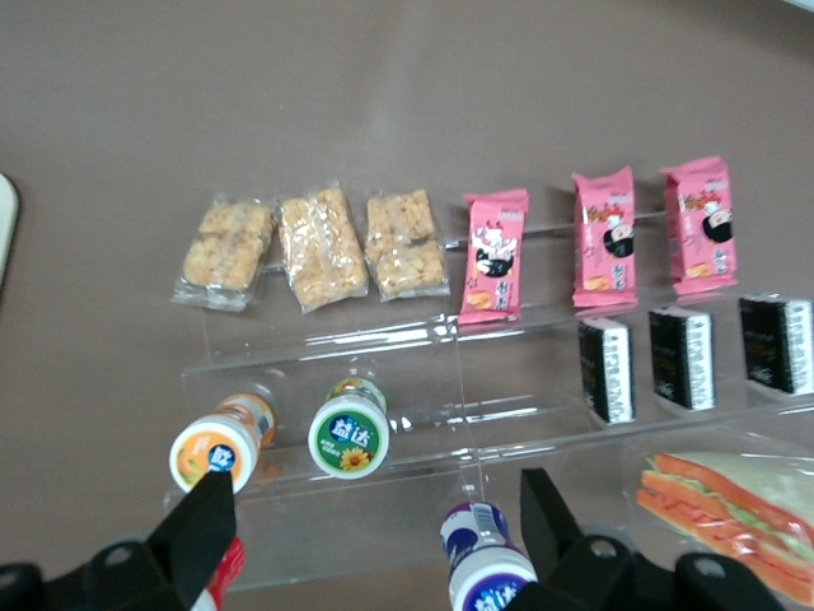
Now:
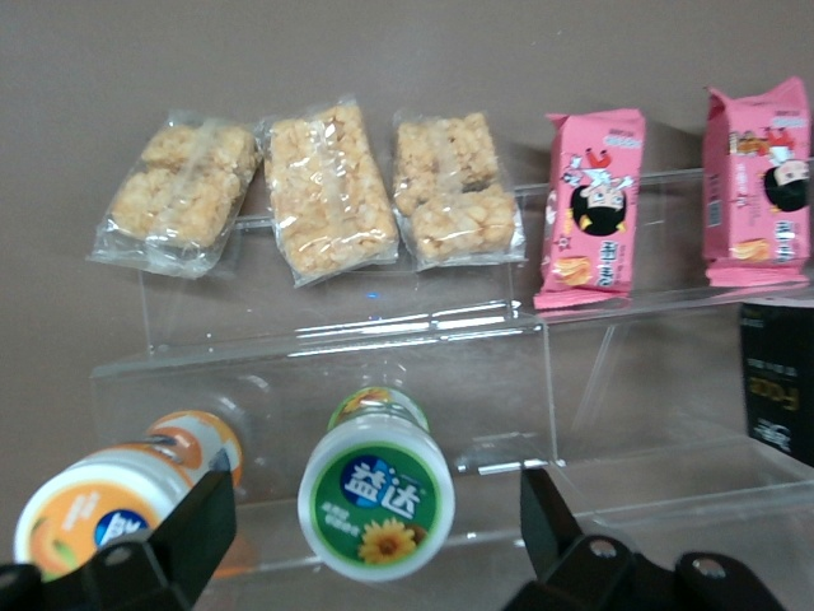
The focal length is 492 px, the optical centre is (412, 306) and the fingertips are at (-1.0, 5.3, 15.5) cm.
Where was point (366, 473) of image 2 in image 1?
[342, 424]
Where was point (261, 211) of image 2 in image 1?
[277, 261]
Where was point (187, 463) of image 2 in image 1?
[247, 422]
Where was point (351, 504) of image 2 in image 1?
[335, 440]
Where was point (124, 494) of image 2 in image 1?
[221, 437]
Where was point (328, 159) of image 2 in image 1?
[321, 227]
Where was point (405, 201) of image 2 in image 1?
[372, 255]
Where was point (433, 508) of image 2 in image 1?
[377, 442]
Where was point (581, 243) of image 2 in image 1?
[484, 283]
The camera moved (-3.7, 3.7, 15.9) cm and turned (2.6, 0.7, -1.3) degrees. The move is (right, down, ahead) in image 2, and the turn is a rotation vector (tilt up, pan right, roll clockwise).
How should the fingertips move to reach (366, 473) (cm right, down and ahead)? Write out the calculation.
In image 1: (342, 424)
Lens distortion: small
Without the rotation = (342, 424) rotated by (-2.6, -0.7, 1.3) degrees = (332, 446)
Parallax in x = 332 − 366 = -34 px
Pixels from centre = 332 − 412 = -80 px
Depth = (focal length × move right − pixels from centre × move ahead) ÷ parallax = (492 × (-3.7) − (-80) × 15.9) ÷ (-34) = (-1820.4 − (-1272)) ÷ (-34) = -548.4 ÷ (-34) = 16.1 cm
Right of the camera = (x − centre x) × depth ÷ focal length = (366 − 412) × 16.1 ÷ 492 = -1.5 cm
Down from the camera = (y − centre y) × depth ÷ focal length = (473 − 306) × 16.1 ÷ 492 = 5.5 cm
Offset = (right, down, depth) − fingertips = (-1.5, 5.5, 16.1) − (-1.0, 5.3, 15.5) = (-0.5, 0.2, 0.6) cm
Is that point where the fingertips would close? maybe
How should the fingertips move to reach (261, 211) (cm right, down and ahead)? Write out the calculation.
In image 1: (277, 261)
Lens distortion: small
Without the rotation = (277, 261) rotated by (-2.6, -0.7, 1.3) degrees = (272, 280)
Parallax in y = 280 − 211 = 69 px
Pixels from centre = 280 − 306 = -26 px
Depth = (focal length × move down − pixels from centre × move ahead) ÷ parallax = (492 × 3.7 − (-26) × 15.9) ÷ 69 = (1820.4 − (-413.4)) ÷ 69 = 2233.8 ÷ 69 = 32.4 cm
Right of the camera = (x − centre x) × depth ÷ focal length = (261 − 412) × 32.4 ÷ 492 = -9.9 cm
Down from the camera = (y − centre y) × depth ÷ focal length = (211 − 306) × 32.4 ÷ 492 = -6.3 cm
Offset = (right, down, depth) − fingertips = (-9.9, -6.3, 32.4) − (-1.0, 5.3, 15.5) = (-8.9, -11.6, 16.9) cm
Is that point where the fingertips would close? no
